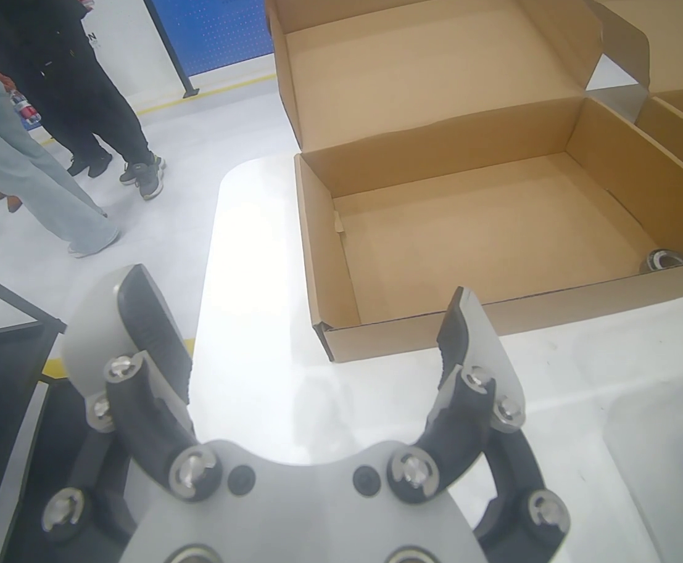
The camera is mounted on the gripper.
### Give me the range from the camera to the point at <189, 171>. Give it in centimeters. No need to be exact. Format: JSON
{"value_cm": 176}

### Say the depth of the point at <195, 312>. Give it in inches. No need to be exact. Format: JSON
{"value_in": 45}

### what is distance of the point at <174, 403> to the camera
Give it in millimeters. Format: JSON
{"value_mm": 76}

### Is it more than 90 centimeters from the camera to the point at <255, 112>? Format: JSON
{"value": true}

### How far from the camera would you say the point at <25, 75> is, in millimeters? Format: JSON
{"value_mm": 1071}

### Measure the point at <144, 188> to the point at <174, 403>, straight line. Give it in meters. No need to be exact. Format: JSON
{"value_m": 1.95}

